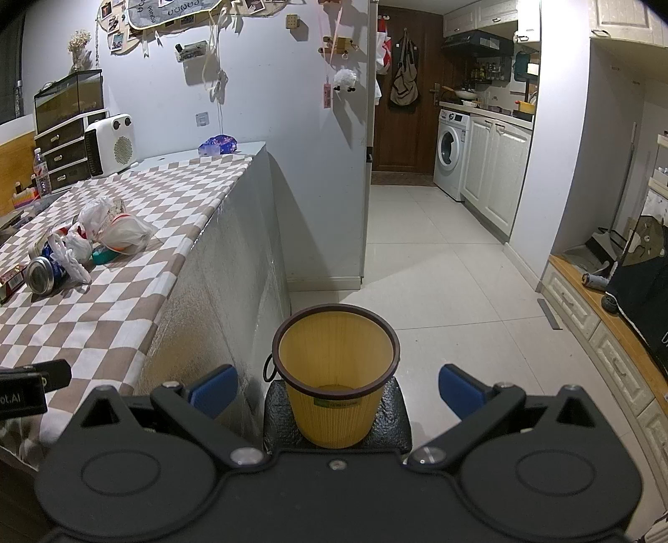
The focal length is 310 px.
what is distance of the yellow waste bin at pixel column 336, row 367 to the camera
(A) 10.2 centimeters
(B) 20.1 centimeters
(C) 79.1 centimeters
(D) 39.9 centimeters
(C) 79.1 centimeters

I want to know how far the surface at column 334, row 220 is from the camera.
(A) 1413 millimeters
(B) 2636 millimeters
(A) 1413 millimeters

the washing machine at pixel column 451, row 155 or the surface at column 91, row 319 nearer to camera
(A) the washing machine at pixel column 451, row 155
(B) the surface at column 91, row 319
(B) the surface at column 91, row 319

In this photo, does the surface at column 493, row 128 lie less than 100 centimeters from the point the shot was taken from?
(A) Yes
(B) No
(B) No

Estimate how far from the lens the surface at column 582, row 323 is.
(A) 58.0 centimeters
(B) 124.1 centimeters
(B) 124.1 centimeters

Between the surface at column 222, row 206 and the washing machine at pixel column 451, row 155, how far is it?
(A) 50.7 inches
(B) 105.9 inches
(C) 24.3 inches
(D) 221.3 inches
(B) 105.9 inches

